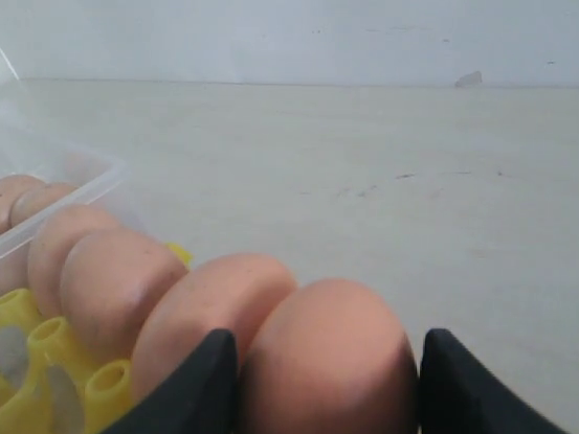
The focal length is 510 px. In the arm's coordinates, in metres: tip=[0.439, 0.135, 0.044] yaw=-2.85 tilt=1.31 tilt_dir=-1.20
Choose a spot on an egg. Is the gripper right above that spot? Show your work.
Egg: pixel (327, 428)
Where the gripper would land: (330, 366)
Offset right in the picture ~ 0.003 m
Offset up in the picture ~ -0.024 m
Picture right, in the arm's axes = (cos(yaw), sin(yaw)) = (cos(-2.85), sin(-2.85)) = (-0.958, -0.287)
Picture up, in the arm's axes = (-sin(yaw), cos(yaw)) = (0.287, -0.958)
Move = offset right * picture right + offset up * picture up = 0.003 * (-0.958, -0.287) + (-0.024) * (0.287, -0.958) = (-0.010, 0.022) m
New position = tip + move = (0.439, 0.135) + (-0.010, 0.022) = (0.429, 0.157) m
Length of the move = sqrt((-0.010)**2 + 0.022**2) = 0.024 m
Lined up (within 0.02 m)? 0.024 >= 0.02, so no
